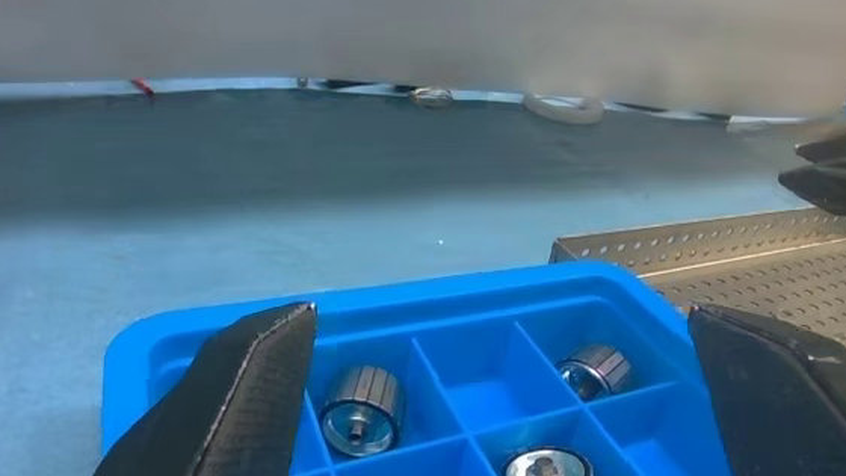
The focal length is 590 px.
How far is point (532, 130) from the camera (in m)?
0.627
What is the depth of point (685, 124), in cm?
73.8
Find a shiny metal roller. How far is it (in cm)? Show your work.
Location: (361, 416)
Endpoints: (321, 411), (404, 411)
Size in pixels = 404 - 321 = 83 px
Actual size ≈ 3.2 cm
Depth = focal length · actual size / size in pixels = 590 · 3.2 / 83 = 22.7 cm
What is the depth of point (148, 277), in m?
0.326
